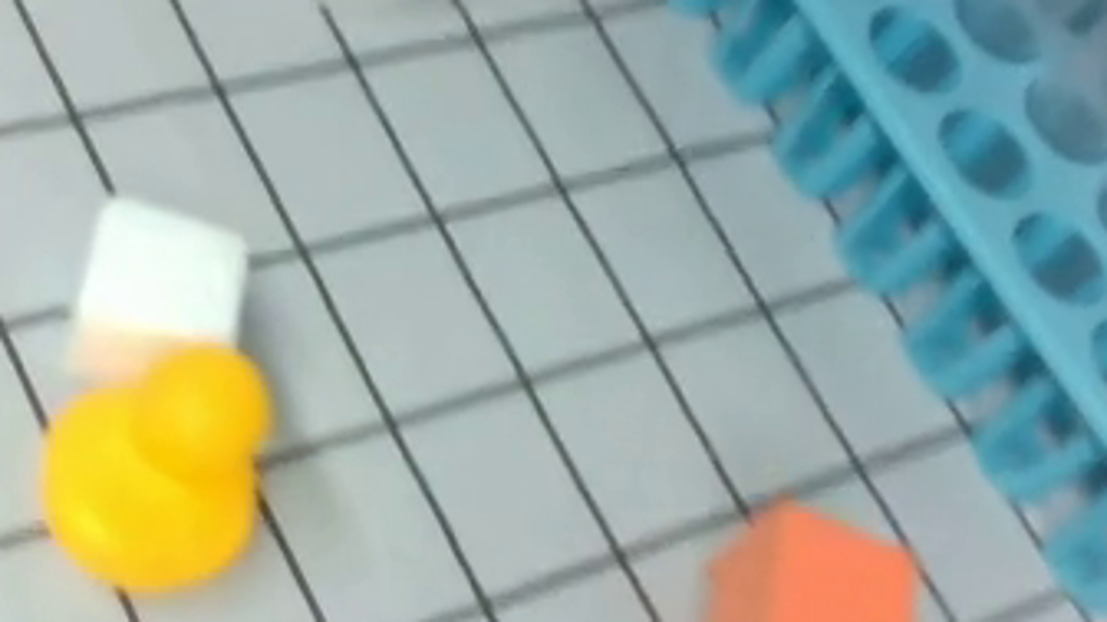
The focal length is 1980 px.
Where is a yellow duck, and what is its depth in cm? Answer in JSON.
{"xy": [153, 482], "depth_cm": 41.5}
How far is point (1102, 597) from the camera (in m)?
0.518
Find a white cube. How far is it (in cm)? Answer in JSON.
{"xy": [166, 274], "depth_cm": 43.6}
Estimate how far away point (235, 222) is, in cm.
47.9
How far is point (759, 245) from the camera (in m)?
0.533
